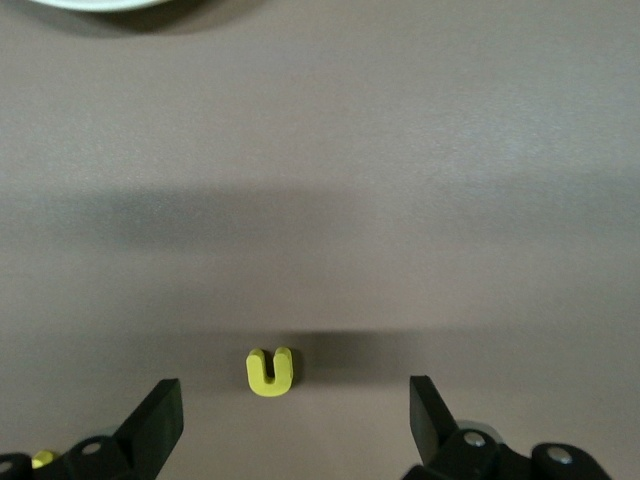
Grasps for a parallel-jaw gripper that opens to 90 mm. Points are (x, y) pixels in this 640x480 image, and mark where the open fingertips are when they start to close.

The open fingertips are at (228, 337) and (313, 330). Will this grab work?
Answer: No

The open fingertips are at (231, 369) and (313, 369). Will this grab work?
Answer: Yes

